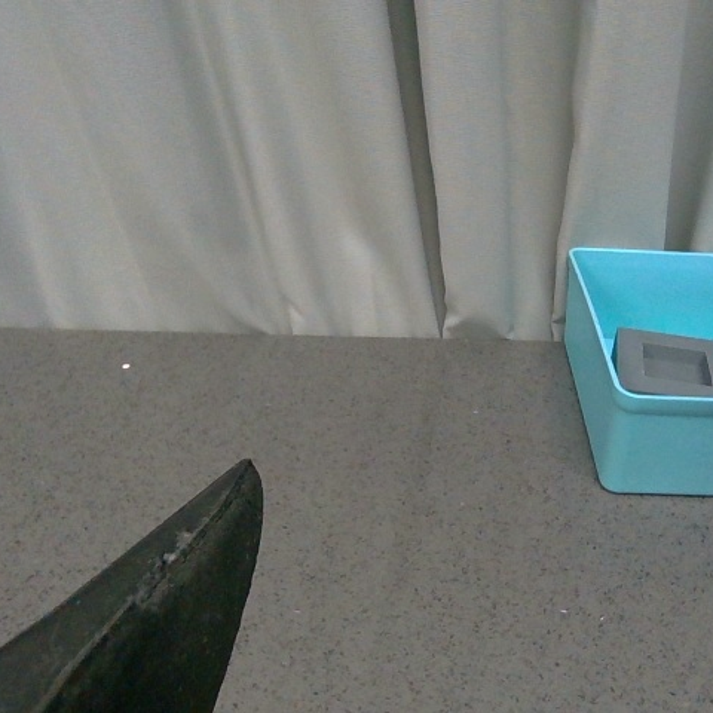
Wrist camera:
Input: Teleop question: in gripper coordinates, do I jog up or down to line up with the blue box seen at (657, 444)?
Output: Down.
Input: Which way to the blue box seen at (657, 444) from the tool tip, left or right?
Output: Right.
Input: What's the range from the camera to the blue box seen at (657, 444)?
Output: About 42.0 cm.
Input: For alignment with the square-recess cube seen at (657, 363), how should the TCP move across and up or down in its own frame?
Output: Right 16.2 cm, then down 17.2 cm.
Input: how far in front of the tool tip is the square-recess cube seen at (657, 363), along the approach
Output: About 33.9 cm.
